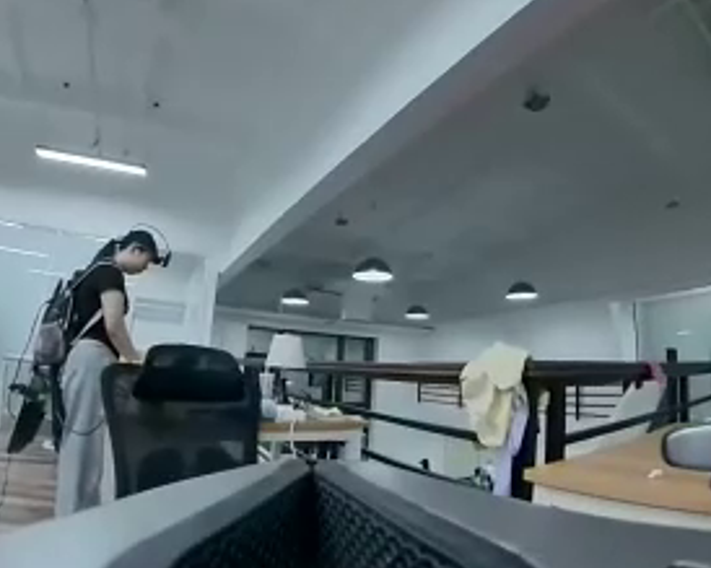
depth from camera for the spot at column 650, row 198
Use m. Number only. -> 4.15
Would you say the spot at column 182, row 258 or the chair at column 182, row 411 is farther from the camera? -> spot at column 182, row 258
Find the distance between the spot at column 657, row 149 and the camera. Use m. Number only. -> 3.27
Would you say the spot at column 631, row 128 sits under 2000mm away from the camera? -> no
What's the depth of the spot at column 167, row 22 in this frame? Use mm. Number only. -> 2750
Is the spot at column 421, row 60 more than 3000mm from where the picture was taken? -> no
